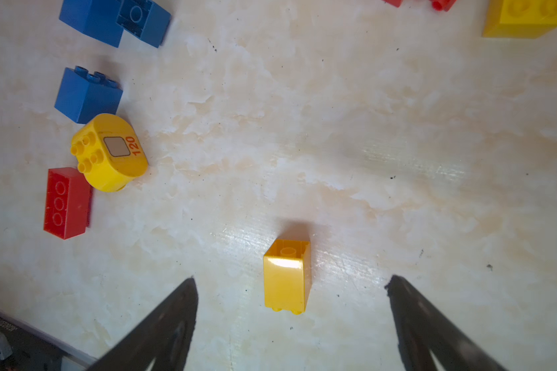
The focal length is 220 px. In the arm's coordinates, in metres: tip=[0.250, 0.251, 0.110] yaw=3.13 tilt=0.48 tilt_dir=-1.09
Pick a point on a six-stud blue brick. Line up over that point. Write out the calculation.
Six-stud blue brick: pixel (89, 95)
Where the gripper would land: (319, 225)
Error right in the image ~ -0.208 m
Error up in the image ~ 0.107 m
Image right, in the arm's axes = (cos(yaw), sin(yaw)) = (cos(3.13), sin(3.13)) = (-1.000, 0.012)
Image up, in the arm's axes = (-sin(yaw), cos(yaw)) = (-0.012, -1.000)
Move = error right * image right + error up * image up = -0.208 * (-1.000, 0.012) + 0.107 * (-0.012, -1.000) = (0.207, -0.109) m
Target = tip + move = (0.250, 0.251) + (0.207, -0.109) = (0.457, 0.142) m
Length of the move = sqrt(0.207**2 + (-0.109)**2) = 0.234 m
Lined up to begin with (within 0.02 m)? 0.234 >= 0.02, so no
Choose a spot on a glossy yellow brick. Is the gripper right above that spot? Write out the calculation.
Glossy yellow brick: pixel (107, 150)
Where the gripper would land: (319, 225)
Error right in the image ~ -0.182 m
Error up in the image ~ 0.059 m
Image right, in the arm's axes = (cos(yaw), sin(yaw)) = (cos(3.13), sin(3.13)) = (-1.000, 0.012)
Image up, in the arm's axes = (-sin(yaw), cos(yaw)) = (-0.012, -1.000)
Move = error right * image right + error up * image up = -0.182 * (-1.000, 0.012) + 0.059 * (-0.012, -1.000) = (0.181, -0.061) m
Target = tip + move = (0.250, 0.251) + (0.181, -0.061) = (0.431, 0.190) m
Length of the move = sqrt(0.181**2 + (-0.061)**2) = 0.191 m
Lined up (within 0.02 m)? 0.191 >= 0.02, so no
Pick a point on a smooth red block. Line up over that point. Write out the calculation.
Smooth red block: pixel (69, 189)
Where the gripper would land: (319, 225)
Error right in the image ~ -0.251 m
Error up in the image ~ 0.022 m
Image right, in the arm's axes = (cos(yaw), sin(yaw)) = (cos(3.13), sin(3.13)) = (-1.000, 0.012)
Image up, in the arm's axes = (-sin(yaw), cos(yaw)) = (-0.012, -1.000)
Move = error right * image right + error up * image up = -0.251 * (-1.000, 0.012) + 0.022 * (-0.012, -1.000) = (0.251, -0.025) m
Target = tip + move = (0.250, 0.251) + (0.251, -0.025) = (0.501, 0.226) m
Length of the move = sqrt(0.251**2 + (-0.025)**2) = 0.252 m
Lined up to begin with (within 0.02 m)? 0.252 >= 0.02, so no
